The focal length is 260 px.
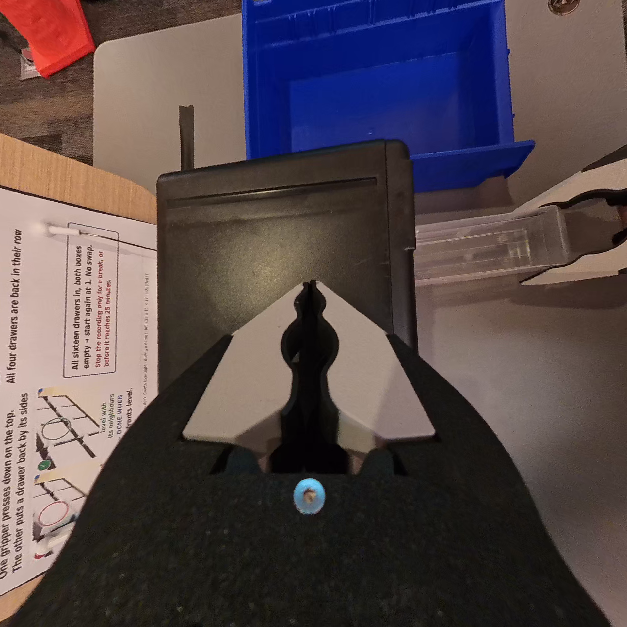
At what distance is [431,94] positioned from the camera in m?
0.36

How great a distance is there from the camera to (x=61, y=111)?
120.7 cm

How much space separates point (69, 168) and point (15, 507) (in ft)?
0.86

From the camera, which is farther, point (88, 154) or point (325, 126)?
point (88, 154)

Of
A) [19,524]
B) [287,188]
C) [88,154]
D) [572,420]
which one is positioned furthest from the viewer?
[88,154]

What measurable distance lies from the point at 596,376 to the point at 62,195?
0.58 meters

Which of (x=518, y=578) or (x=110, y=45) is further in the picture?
(x=110, y=45)

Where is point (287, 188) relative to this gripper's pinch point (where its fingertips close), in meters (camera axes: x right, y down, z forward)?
(-0.016, -0.061, 0.006)

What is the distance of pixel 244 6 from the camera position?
0.29 metres

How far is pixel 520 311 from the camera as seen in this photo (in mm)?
332

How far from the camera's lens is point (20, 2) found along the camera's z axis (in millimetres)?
1017

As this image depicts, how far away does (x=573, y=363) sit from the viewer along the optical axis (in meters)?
0.32

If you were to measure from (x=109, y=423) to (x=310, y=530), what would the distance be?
10.26 inches

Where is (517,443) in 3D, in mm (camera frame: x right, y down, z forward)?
(253, 162, 326)

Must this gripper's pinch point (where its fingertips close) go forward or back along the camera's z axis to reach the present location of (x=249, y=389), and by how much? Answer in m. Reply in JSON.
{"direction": "back", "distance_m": 0.077}

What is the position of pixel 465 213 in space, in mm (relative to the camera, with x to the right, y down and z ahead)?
(200, -132, 345)

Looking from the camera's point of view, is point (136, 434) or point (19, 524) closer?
point (136, 434)

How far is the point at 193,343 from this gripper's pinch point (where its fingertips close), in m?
0.08

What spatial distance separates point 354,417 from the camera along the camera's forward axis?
0.223ft

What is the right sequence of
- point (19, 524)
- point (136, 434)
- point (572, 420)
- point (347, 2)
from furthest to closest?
point (572, 420) → point (347, 2) → point (19, 524) → point (136, 434)

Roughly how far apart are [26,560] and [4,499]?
5.0 centimetres

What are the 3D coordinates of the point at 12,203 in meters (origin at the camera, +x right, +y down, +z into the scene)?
(-0.220, -0.080, 0.193)

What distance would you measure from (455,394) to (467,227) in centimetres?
24.3

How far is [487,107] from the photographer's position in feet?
1.04

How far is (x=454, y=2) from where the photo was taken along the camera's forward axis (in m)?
0.30

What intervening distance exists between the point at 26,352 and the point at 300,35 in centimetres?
44.3

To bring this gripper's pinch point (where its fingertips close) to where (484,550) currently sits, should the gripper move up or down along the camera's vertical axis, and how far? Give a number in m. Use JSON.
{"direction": "down", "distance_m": 0.053}
